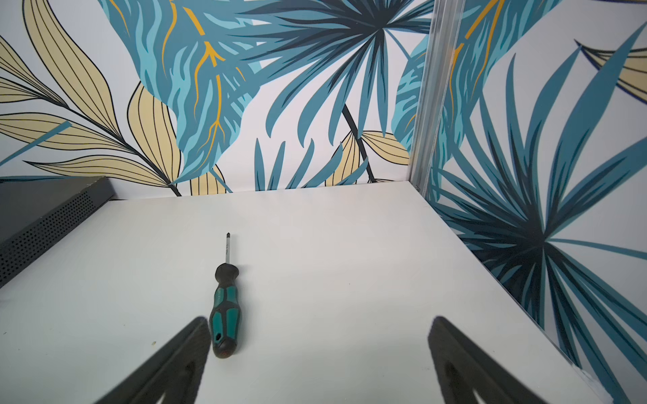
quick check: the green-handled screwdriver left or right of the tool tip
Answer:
left
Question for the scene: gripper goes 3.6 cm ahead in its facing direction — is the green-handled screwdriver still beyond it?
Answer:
yes
